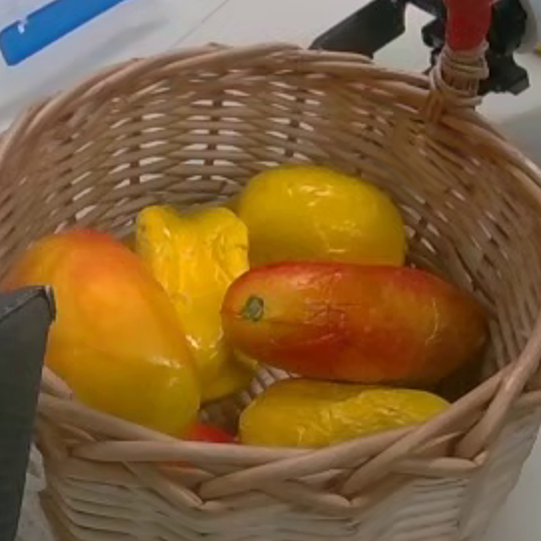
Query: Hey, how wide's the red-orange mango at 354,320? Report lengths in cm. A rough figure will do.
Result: About 4 cm.
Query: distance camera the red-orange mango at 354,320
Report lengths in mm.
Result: About 252 mm.
